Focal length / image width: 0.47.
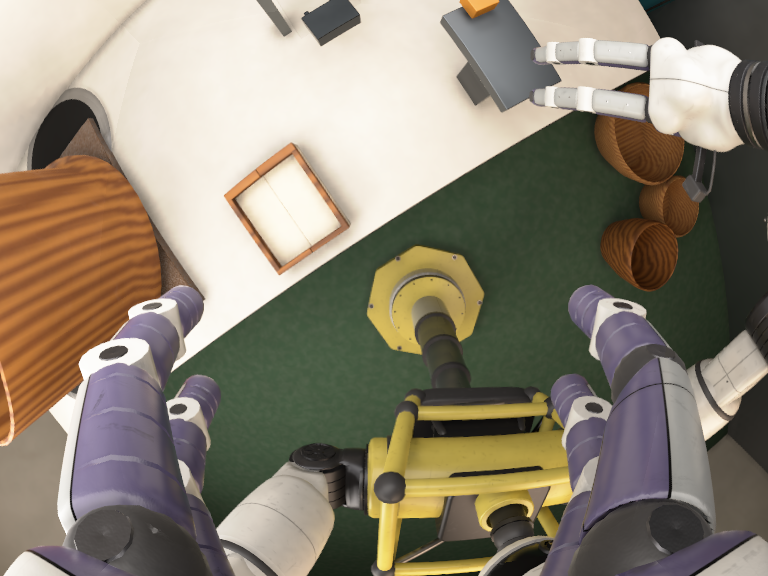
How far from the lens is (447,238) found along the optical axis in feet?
5.729

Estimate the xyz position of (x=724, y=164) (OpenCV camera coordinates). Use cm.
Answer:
(198.9, -72.1, 135.5)

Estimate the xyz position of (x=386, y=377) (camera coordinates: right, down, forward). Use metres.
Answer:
(0.014, 0.500, 1.980)

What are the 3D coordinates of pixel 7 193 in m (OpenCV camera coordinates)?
(-0.678, -0.170, 0.380)

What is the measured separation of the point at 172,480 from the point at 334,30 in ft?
2.245

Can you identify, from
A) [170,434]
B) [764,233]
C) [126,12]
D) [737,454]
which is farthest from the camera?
[737,454]

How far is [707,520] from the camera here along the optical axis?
0.039 m

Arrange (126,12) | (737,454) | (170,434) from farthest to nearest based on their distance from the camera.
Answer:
(737,454)
(126,12)
(170,434)

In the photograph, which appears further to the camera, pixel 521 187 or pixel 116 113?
pixel 521 187

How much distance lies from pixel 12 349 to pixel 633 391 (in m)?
0.705

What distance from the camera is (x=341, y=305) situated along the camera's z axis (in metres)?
1.849

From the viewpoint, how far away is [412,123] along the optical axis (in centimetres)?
73.3

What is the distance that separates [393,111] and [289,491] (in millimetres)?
767

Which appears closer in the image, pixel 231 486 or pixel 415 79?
pixel 415 79

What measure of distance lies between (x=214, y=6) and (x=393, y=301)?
137.4cm

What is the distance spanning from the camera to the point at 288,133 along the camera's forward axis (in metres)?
0.736

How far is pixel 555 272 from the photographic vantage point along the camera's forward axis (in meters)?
1.800

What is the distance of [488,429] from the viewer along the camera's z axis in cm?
74.0

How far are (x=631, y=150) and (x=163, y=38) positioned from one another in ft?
7.048

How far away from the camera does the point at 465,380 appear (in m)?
1.041

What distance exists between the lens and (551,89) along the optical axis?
363 millimetres

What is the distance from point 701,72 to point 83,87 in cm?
128.5
